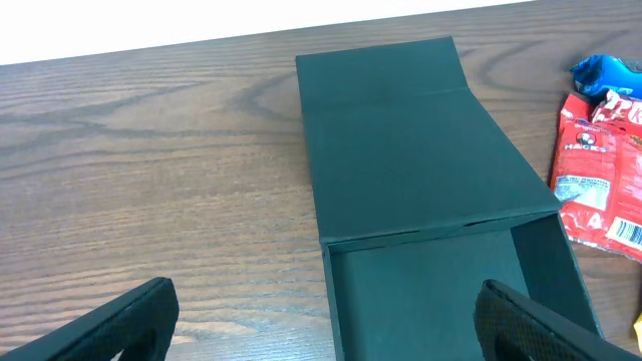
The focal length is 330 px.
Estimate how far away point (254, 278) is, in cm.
33.0
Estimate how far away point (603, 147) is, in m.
0.335
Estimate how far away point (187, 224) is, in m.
0.348
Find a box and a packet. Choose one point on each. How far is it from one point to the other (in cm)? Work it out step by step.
Box: at (437, 206), depth: about 27.2 cm
Packet: at (596, 179), depth: about 32.1 cm
Offset across the image: about 17.8 cm
Depth offset = 32.1 - 27.2 = 4.9 cm
Total distance = sqrt(offset across the image^2 + depth offset^2) = sqrt(17.8^2 + 4.9^2) = 18.5 cm
